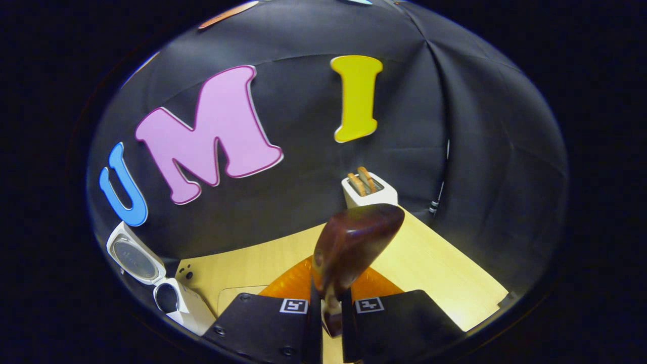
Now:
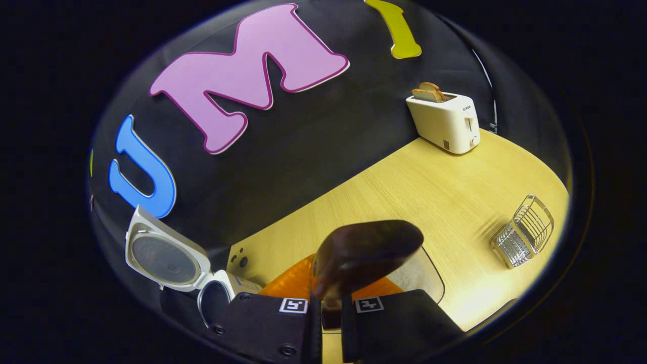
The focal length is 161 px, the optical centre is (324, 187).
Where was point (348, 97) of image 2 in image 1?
[279, 181]
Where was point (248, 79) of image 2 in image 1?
[202, 158]
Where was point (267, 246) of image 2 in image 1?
[209, 269]
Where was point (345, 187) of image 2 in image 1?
[272, 243]
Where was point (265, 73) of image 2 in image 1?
[214, 156]
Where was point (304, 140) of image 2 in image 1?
[240, 208]
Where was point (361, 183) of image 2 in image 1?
[285, 243]
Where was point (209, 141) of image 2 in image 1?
[174, 195]
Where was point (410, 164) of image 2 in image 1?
hidden
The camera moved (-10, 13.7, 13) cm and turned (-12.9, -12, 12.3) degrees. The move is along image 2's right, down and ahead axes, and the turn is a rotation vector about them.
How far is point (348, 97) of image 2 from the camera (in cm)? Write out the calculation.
Match in image 1: (279, 181)
Lens distortion: too large to triangulate
Depth ≈ 32.3 cm
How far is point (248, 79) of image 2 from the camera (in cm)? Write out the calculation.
Match in image 1: (202, 158)
Lens distortion: too large to triangulate
Depth ≈ 21.4 cm
